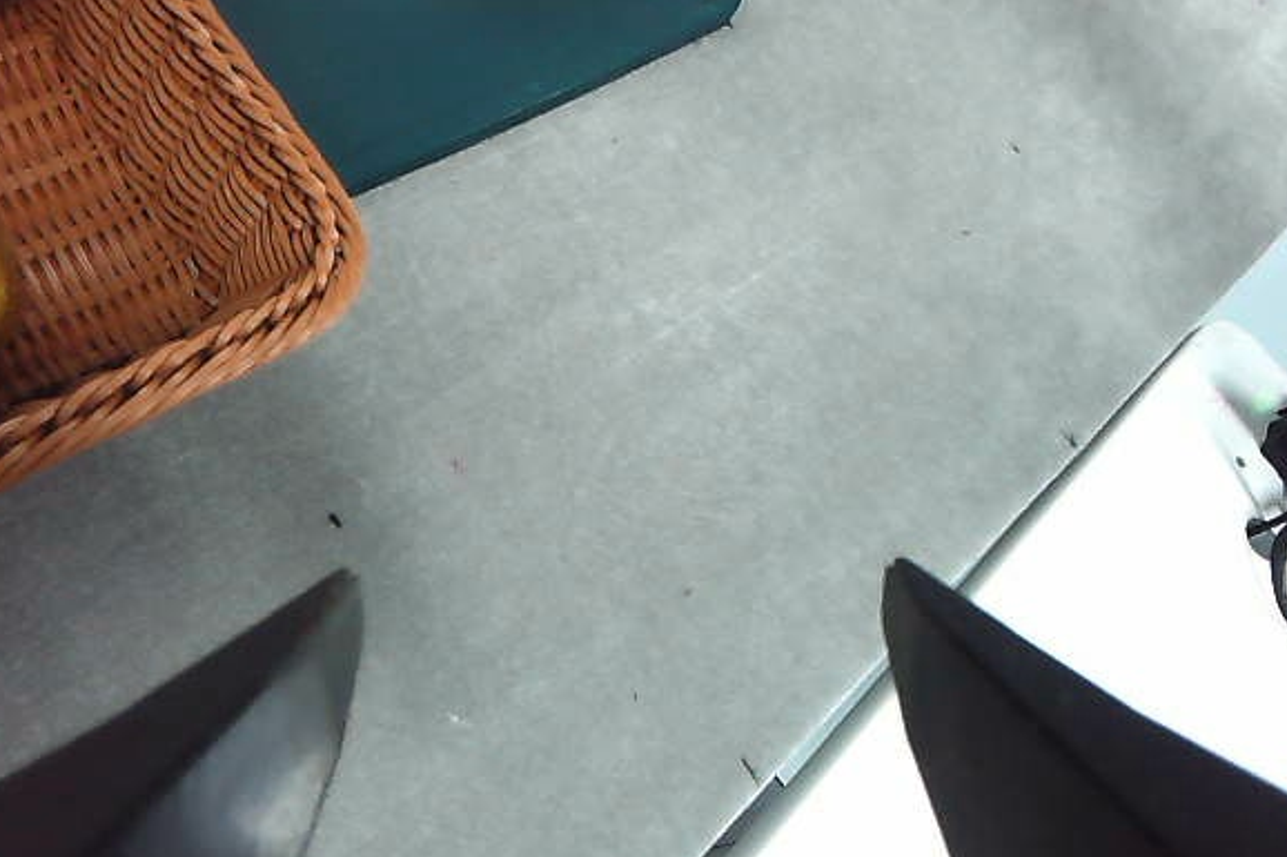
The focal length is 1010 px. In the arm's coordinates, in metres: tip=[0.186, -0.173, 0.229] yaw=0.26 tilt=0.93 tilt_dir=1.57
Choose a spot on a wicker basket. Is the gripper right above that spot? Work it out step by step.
Wicker basket: at (188, 232)
Spot straight below the gripper: (398, 798)
Offset right in the image ≈ -0.088 m
Offset up in the image ≈ 0.160 m
Image right, in the arm's axes = (cos(yaw), sin(yaw)) = (cos(0.26), sin(0.26)) = (0.966, 0.257)
Image up, in the arm's axes = (-sin(yaw), cos(yaw)) = (-0.257, 0.966)
Move = offset right × image right + offset up × image up = -0.088 × (0.966, 0.257) + 0.160 × (-0.257, 0.966) = (-0.126, 0.132) m
Target = tip + move = (0.186, -0.173) + (-0.126, 0.132) = (0.060, -0.041) m
Length of the move = √((-0.126)² + 0.132²) = 0.182 m
Lined up (within 0.02 m)? 0.182 ≥ 0.02, so no
